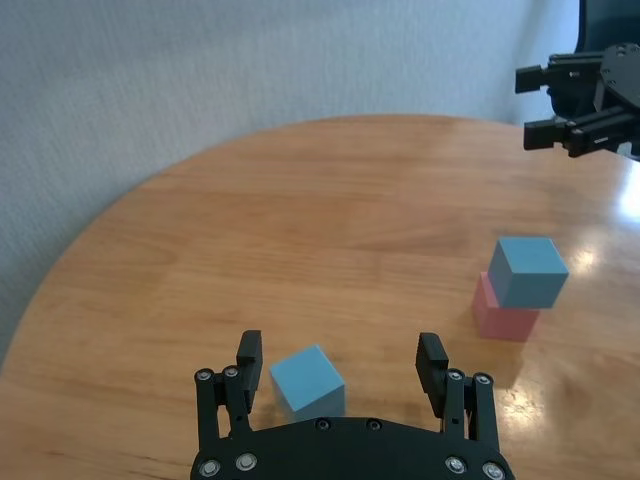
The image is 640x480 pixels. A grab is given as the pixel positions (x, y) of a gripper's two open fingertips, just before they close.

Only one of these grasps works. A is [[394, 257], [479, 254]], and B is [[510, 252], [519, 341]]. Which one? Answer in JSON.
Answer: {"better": "B", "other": "misses"}

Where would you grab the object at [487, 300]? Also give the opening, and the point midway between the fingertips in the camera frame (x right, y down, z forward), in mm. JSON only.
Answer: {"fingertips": [[472, 289], [563, 293]], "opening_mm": 53, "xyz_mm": [124, 29, 240]}

